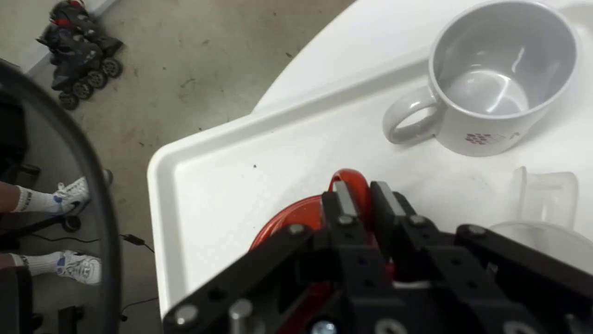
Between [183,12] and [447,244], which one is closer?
[447,244]

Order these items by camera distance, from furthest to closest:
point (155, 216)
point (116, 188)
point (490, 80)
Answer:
point (116, 188), point (155, 216), point (490, 80)

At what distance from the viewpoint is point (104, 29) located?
172.0 cm

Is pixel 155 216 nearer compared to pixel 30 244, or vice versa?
pixel 155 216

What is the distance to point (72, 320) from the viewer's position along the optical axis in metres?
1.320

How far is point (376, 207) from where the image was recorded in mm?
162

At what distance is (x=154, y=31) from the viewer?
5.221 ft

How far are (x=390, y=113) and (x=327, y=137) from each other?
0.100 metres

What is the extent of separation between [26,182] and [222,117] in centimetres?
105.5

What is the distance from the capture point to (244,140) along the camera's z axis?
37.4cm

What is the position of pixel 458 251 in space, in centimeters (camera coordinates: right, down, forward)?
(5.0, 2.6, 10.3)

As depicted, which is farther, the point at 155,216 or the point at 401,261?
the point at 155,216

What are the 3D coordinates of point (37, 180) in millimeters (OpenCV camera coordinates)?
(-1255, 65, 1651)

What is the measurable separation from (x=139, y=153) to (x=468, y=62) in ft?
4.799

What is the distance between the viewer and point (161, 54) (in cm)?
155.1

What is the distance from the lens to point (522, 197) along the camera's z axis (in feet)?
0.893

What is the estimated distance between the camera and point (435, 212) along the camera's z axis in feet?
0.972

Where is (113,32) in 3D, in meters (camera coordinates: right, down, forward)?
(-0.905, -0.670, 1.691)

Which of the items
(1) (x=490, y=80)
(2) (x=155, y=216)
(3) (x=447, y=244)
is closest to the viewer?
(3) (x=447, y=244)

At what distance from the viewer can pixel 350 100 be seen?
34.1 cm

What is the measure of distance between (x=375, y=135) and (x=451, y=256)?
9.29 inches

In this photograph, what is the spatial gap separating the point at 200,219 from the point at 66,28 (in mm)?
1772

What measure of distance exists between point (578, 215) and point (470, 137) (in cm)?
10.4
